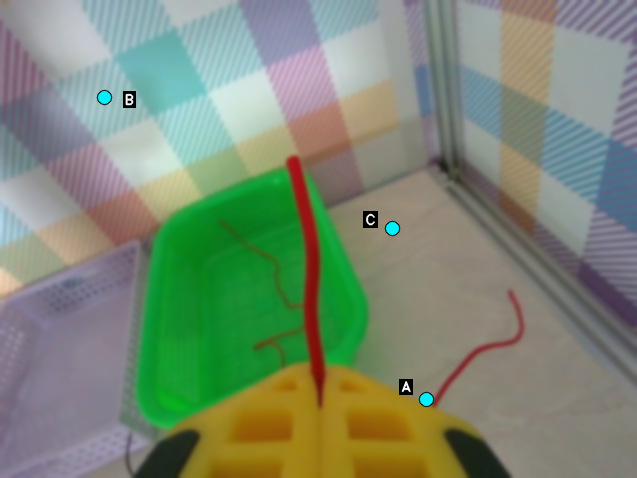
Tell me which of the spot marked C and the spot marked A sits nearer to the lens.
The spot marked A.
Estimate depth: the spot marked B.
52.3 cm.
